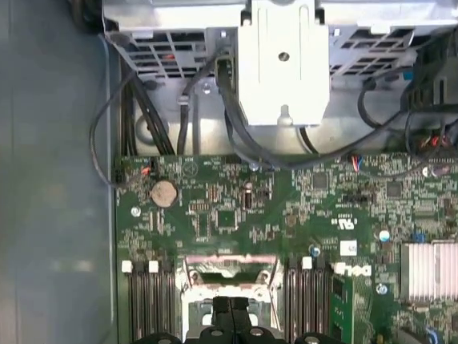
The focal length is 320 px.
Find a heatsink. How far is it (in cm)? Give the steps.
Position in the image: (434, 269)
Edge pixels: (433, 299), (434, 243)
Size in the image = sqrt((434 - 433)^2 + (299 - 243)^2) = 56 px
Physical size: about 4.3 cm
Depth = focal length * physical size / size in the image = 320 * 4.3 / 56 = 24.6 cm
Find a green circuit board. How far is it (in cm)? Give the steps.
Position in the image: (190, 211)
Edge pixels: (117, 255), (402, 255)
Size in the image = 402 - 117 = 285 px
Physical size: about 22.7 cm
Depth = focal length * physical size / size in the image = 320 * 22.7 / 285 = 25.5 cm
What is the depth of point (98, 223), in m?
0.225
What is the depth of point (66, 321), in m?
0.177
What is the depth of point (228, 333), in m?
0.112
